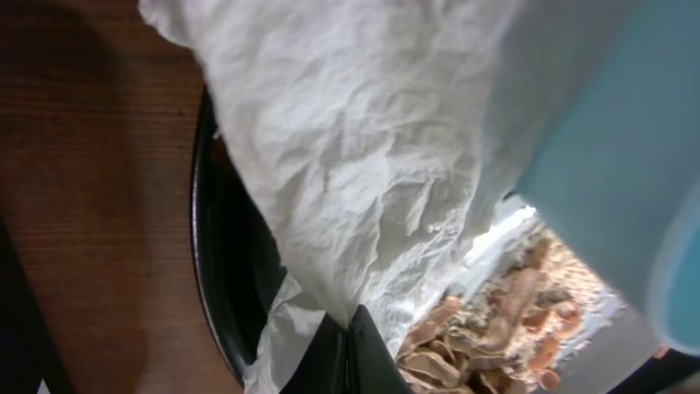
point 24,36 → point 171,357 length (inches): 5
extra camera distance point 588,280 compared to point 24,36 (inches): 4
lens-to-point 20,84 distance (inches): 4
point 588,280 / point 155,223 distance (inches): 8
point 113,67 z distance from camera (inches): 4
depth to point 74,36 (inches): 4
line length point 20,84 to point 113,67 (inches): 1
